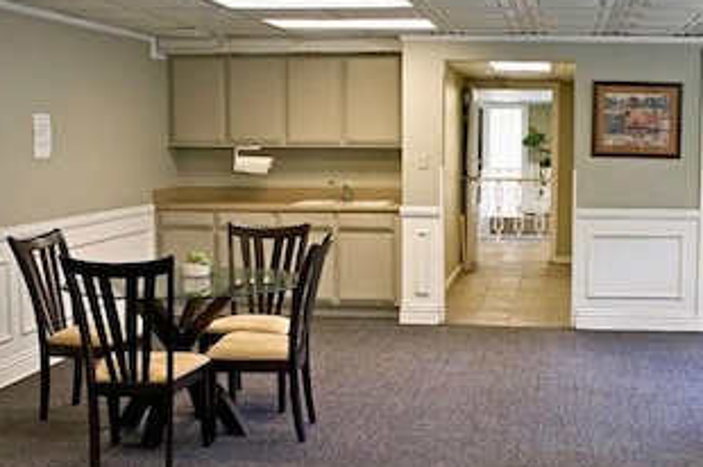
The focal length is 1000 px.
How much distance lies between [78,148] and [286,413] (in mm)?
2688

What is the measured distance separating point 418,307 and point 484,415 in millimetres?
2633

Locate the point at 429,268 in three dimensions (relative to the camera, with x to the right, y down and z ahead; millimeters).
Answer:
(610, 273, 7700)

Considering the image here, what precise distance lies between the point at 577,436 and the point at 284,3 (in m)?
2.98

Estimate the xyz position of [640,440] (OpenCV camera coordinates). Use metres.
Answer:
(1.38, 0.99, 4.64)

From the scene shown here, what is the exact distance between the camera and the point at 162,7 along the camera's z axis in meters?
6.21

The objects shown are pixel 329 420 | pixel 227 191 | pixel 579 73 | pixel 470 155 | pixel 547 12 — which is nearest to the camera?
pixel 329 420

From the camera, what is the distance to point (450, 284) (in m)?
9.43

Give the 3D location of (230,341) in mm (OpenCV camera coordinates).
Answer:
(-589, 532, 5003)

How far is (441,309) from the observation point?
305 inches

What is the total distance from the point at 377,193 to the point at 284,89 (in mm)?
1139

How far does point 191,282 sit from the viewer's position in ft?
16.3

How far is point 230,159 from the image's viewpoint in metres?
8.68

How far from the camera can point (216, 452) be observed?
4.64 meters

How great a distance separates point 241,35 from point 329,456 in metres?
4.11

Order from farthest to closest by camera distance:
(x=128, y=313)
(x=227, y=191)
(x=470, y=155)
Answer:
1. (x=470, y=155)
2. (x=227, y=191)
3. (x=128, y=313)

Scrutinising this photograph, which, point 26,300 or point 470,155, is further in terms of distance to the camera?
point 470,155

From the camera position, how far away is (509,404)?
5.35 m

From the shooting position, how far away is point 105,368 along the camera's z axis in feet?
14.7

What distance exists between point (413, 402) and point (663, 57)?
3.47 meters

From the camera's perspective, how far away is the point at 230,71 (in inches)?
328

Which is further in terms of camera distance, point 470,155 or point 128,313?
point 470,155
